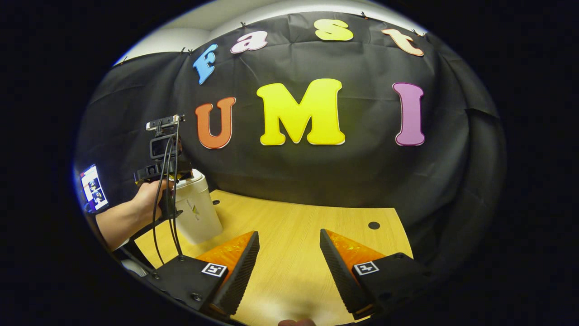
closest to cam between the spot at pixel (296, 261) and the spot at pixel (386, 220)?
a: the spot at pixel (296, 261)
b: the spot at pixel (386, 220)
a

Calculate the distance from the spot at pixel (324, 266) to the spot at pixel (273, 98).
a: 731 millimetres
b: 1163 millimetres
a

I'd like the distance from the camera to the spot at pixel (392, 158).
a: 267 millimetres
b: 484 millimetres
b

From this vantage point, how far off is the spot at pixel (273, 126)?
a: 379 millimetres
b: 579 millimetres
b

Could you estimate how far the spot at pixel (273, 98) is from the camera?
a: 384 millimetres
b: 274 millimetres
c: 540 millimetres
c

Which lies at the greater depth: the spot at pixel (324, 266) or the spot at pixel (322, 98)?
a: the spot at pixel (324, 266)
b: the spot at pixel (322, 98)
b

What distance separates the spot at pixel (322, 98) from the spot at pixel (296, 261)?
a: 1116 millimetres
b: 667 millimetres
b

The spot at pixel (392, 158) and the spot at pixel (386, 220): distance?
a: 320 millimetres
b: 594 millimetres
a

